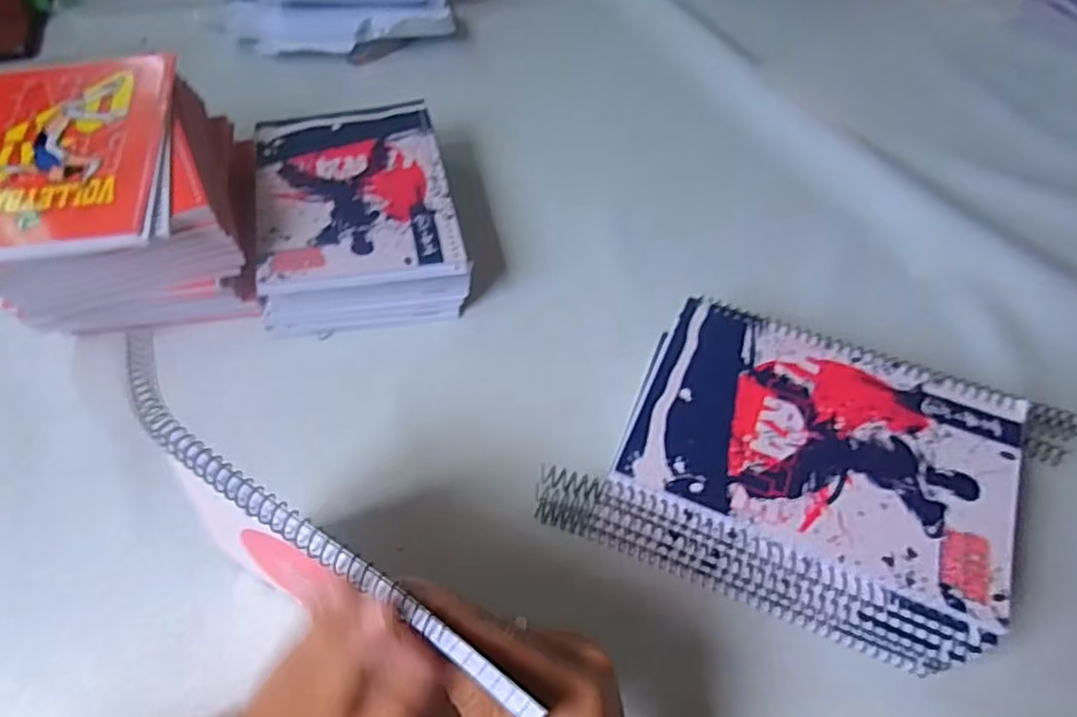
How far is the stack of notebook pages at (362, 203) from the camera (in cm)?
54.2
